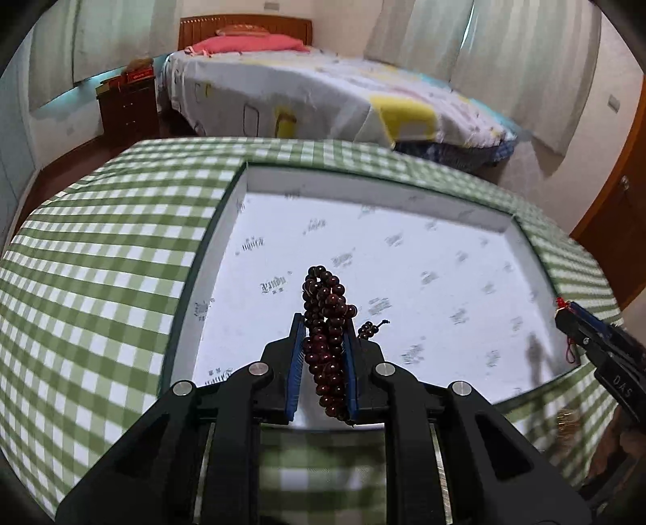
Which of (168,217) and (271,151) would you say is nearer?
(168,217)

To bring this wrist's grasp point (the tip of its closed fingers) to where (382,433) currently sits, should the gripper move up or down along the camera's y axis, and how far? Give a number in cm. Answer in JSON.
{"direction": "down", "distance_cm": 6.8}

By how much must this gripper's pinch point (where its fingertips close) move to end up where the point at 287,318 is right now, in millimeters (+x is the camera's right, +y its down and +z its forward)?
(-24, 3, 29)

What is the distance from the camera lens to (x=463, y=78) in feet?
3.631

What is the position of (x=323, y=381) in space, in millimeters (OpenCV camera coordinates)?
(0, 48, 91)

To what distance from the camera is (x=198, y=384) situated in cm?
12.0

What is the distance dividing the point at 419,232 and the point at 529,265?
0.494ft

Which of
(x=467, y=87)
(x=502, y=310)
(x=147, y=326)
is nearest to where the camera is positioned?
(x=147, y=326)

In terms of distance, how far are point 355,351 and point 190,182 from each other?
24.9cm

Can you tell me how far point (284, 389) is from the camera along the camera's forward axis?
0.066 m

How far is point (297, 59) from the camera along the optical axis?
74.1cm

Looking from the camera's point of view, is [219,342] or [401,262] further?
[401,262]

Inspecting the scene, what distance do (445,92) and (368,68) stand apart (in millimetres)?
502

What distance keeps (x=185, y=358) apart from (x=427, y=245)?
0.728 ft

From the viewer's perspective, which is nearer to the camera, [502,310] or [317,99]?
[502,310]

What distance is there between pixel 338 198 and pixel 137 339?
0.215 m

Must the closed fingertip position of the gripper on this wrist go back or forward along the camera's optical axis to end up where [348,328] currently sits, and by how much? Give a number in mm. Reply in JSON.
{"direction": "back", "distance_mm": 25}

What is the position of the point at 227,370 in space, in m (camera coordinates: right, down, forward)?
(-0.057, 0.065, 0.130)

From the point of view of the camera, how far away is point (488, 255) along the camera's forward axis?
0.239m

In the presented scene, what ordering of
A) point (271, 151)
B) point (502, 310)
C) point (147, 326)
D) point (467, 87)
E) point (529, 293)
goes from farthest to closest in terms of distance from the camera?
1. point (467, 87)
2. point (271, 151)
3. point (529, 293)
4. point (502, 310)
5. point (147, 326)

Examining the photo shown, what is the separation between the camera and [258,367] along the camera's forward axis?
0.234 ft

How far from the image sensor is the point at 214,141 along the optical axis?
35.6 centimetres

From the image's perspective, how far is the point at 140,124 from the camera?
4.086 feet

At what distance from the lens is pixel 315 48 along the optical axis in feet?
6.051

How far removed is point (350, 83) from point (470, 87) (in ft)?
4.402

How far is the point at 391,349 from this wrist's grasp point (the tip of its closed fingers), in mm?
58

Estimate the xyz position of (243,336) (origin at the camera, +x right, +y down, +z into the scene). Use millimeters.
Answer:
(-51, 48, 146)
